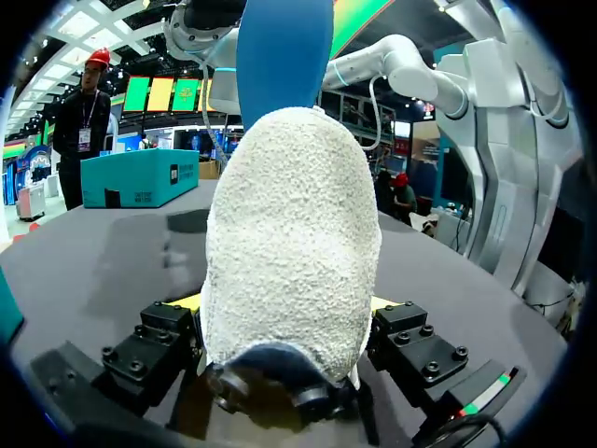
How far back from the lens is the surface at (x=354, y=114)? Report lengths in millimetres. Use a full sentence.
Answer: From where the picture was taken, the surface at (x=354, y=114) is about 2292 millimetres away.
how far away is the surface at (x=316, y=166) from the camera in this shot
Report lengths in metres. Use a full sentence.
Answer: Relative to the camera, the surface at (x=316, y=166) sits at a depth of 0.061 metres.
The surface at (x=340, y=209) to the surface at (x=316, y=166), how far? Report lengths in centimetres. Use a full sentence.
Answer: The surface at (x=340, y=209) and the surface at (x=316, y=166) sit about 1.6 centimetres from each other.
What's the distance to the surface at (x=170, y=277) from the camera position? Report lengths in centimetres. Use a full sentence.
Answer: From the viewpoint of this photo, the surface at (x=170, y=277) is 16.6 centimetres away.
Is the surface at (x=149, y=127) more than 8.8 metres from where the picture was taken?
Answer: No.
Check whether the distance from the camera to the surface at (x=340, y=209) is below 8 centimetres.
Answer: Yes.
